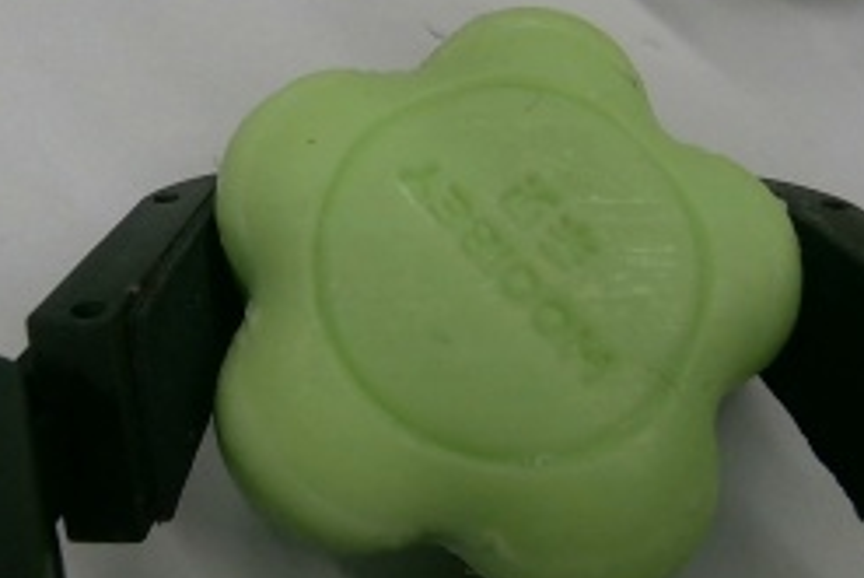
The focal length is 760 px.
The distance between the lens and the lobed green soap bar is 0.065 metres.
To grasp the lobed green soap bar, the gripper must open about 0.050 metres.
